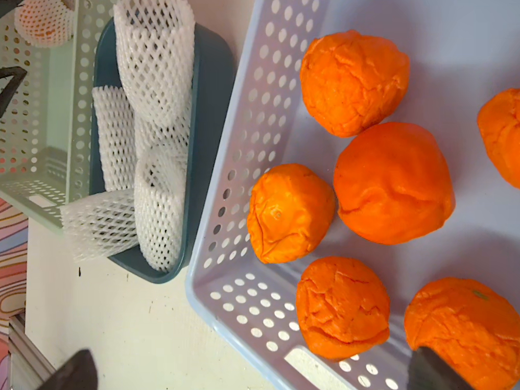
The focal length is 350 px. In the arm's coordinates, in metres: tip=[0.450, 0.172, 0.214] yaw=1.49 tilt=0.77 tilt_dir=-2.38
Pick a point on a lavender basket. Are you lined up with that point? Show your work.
Lavender basket: pixel (232, 159)
Spot straight below the gripper: (417, 248)
Offset right in the picture ≈ -0.118 m
Offset up in the picture ≈ 0.060 m
Picture right, in the arm's axes = (cos(yaw), sin(yaw)) = (cos(1.49), sin(1.49)) = (0.081, 0.997)
Picture up, in the arm's axes = (-sin(yaw), cos(yaw)) = (-0.997, 0.081)
Move = offset right * picture right + offset up * picture up = -0.118 * (0.081, 0.997) + 0.060 * (-0.997, 0.081) = (-0.069, -0.113) m
Goal = tip + move = (0.450, 0.172) + (-0.069, -0.113) = (0.381, 0.059) m
Length of the move = sqrt((-0.069)^2 + (-0.113)^2) = 0.132 m
Lined up (within 0.02 m)? 0.132 >= 0.02, so no
